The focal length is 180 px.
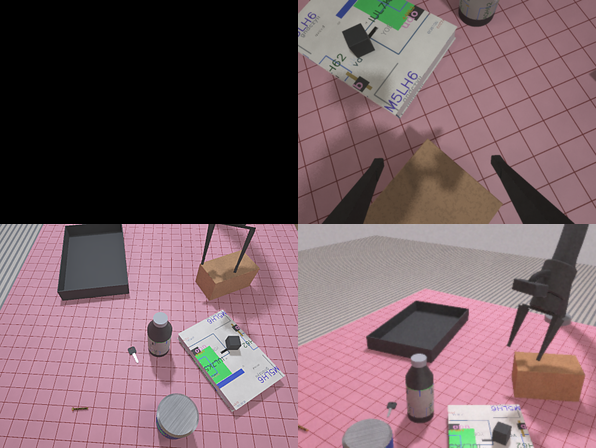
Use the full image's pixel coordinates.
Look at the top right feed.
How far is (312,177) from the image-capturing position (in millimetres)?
222

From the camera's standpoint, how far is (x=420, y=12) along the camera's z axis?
25.7 cm

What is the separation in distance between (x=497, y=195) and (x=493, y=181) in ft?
0.055

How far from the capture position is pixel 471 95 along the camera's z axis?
0.842 ft

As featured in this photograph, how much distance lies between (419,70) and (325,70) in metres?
0.152

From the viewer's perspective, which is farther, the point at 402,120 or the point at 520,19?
the point at 520,19

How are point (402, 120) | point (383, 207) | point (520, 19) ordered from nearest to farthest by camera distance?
point (383, 207)
point (402, 120)
point (520, 19)

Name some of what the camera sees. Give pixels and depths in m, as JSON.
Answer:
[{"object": "box", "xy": [433, 194], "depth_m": 0.156}, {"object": "book", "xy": [392, 38], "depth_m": 0.246}, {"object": "cube", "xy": [358, 40], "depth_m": 0.214}]

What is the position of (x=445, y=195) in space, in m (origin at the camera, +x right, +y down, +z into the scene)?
(-0.002, 0.072, 0.156)

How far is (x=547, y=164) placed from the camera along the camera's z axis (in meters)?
0.238

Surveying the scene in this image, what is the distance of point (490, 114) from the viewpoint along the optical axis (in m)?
0.251

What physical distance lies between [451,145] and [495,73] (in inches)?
4.76

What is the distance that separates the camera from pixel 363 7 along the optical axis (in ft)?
0.845

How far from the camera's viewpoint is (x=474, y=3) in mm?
242

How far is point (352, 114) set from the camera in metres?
0.244

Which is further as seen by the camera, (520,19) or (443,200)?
(520,19)

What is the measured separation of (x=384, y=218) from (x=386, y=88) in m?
0.148

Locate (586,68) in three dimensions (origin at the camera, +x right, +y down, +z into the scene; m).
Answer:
(0.194, -0.062, 0.272)
